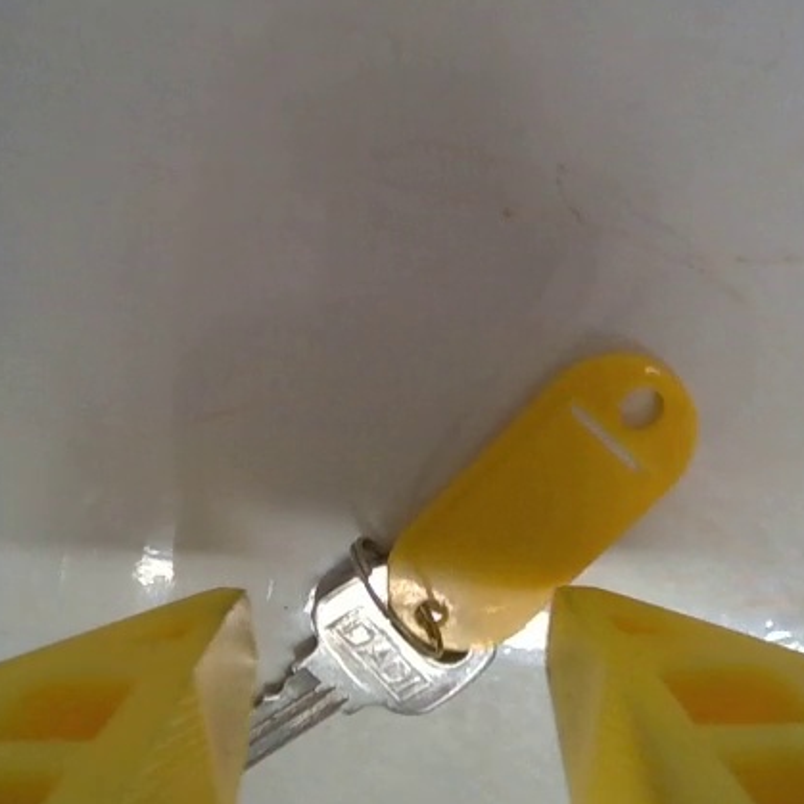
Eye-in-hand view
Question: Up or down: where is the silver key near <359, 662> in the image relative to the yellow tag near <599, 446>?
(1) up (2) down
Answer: 2

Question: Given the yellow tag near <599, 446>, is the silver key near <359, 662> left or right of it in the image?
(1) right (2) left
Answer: 2

